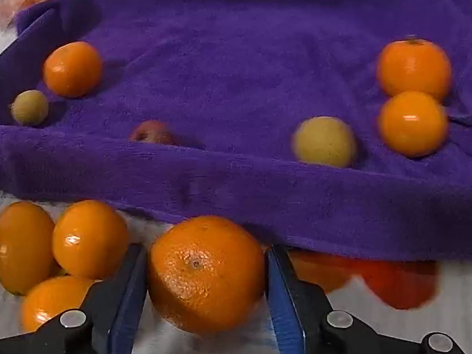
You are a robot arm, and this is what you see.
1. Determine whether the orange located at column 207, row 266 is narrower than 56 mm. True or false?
True
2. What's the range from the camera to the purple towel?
Its depth is about 223 mm.
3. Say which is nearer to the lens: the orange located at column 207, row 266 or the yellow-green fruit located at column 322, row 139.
The orange is closer.
